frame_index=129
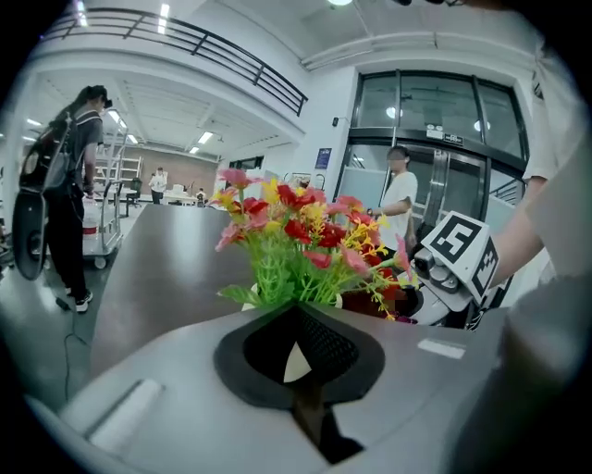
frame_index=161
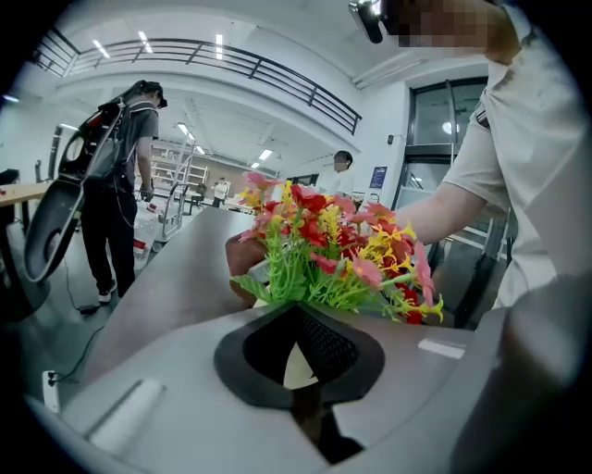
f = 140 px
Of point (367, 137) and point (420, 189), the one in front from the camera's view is point (420, 189).
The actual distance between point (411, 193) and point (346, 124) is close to 229 centimeters.
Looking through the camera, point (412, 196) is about 213 centimeters away.
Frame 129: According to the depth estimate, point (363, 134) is 232 centimeters from the camera.
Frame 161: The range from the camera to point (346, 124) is 283 centimeters.
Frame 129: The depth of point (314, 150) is 281 centimeters.
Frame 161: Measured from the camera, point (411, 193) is 215 centimeters away.
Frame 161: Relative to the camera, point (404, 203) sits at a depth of 226 centimeters.
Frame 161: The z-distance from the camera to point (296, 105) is 202 centimeters.
